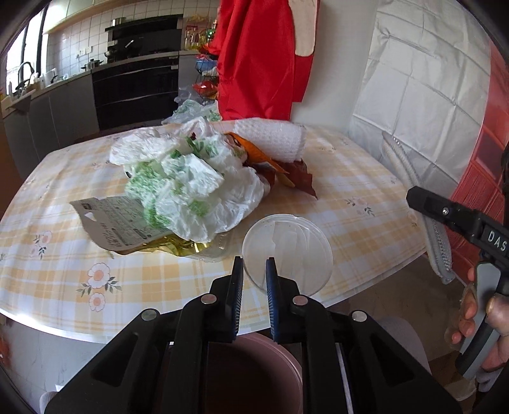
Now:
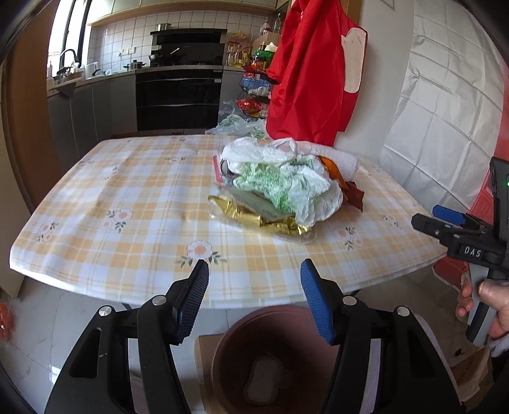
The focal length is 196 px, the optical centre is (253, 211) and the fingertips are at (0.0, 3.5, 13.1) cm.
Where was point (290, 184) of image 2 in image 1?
[162, 189]
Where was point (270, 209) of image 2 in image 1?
[144, 226]
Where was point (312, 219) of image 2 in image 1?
[205, 233]
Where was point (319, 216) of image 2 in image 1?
[216, 226]
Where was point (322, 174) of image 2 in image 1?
[222, 162]
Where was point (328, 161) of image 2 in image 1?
[243, 140]
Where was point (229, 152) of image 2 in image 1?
[112, 153]
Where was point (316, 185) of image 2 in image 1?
[198, 183]
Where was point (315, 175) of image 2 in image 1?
[202, 168]
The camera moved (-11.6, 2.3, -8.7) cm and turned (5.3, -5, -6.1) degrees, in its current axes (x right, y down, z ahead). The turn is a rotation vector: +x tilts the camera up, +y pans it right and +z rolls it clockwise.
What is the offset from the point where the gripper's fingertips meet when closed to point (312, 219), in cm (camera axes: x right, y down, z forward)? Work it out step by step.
Match in image 1: (205, 233)
Lens distortion: small
Corrected for the turn = (205, 233) rotated by (-5.3, 5, 6.1) degrees = (219, 247)
Disparity in x = 219 - 312 = -93 px
Pixels from centre = 219 - 253 = -34 px
Depth = (focal length · move right - pixels from centre · move ahead) / disparity = (196 · (-11.6) - (-34) · (-8.7)) / (-93) = (-2273.6 - 295.8) / (-93) = -2569.4 / (-93) = 27.6 cm
Right of the camera ≈ 8.7 cm
Down from the camera ≈ 1.2 cm
From the fingertips = (right, down, depth) - fingertips = (8.7, 1.2, 27.6) - (0.0, 3.5, 13.1) = (8.7, -2.3, 14.5) cm
Between the fingers? no
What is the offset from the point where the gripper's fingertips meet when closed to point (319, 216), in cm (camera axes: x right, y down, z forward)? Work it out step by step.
Match in image 1: (216, 226)
Lens distortion: small
Corrected for the turn = (216, 226) rotated by (-5.3, 5, 6.1) degrees = (231, 241)
Disparity in x = 231 - 319 = -88 px
Pixels from centre = 231 - 253 = -22 px
Depth = (focal length · move right - pixels from centre · move ahead) / disparity = (196 · (-11.6) - (-22) · (-8.7)) / (-88) = (-2273.6 - 191.4) / (-88) = -2465 / (-88) = 28.0 cm
Right of the camera ≈ 9.8 cm
Down from the camera ≈ 0.6 cm
From the fingertips = (right, down, depth) - fingertips = (9.8, 0.6, 28.0) - (0.0, 3.5, 13.1) = (9.8, -2.9, 14.9) cm
Between the fingers? no
